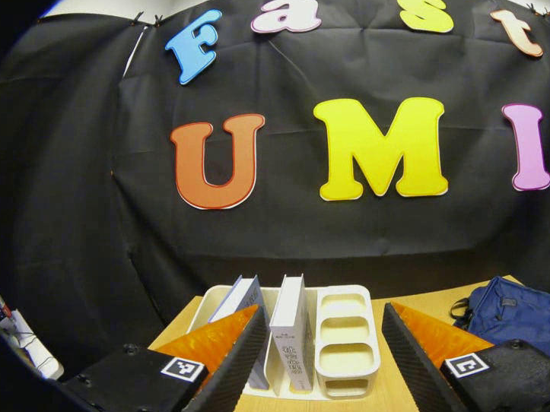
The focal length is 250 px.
Is the spot at (322,291) nearer to the camera than the spot at (169,233), or the other way round?

spot at (322,291)

How much is the distance from the schoolbag at (516,313) to the white bookshelf at (341,343)? Give it in cm. Number only.

42.0

By how much does the camera's distance to the spot at (277,244) exceed its distance to the white bookshelf at (341,343)? Give it in cm. Number only.

29.0

Range to the schoolbag at (516,313)? Give it in cm. Number only.

27.2

From this vantage point, how far off is the spot at (179,303)? Give it in cm. Number only.

75.5

What is the distance between the spot at (319,115) and the spot at (241,65), measured point to point? Give it in cm. Number only.

29.1

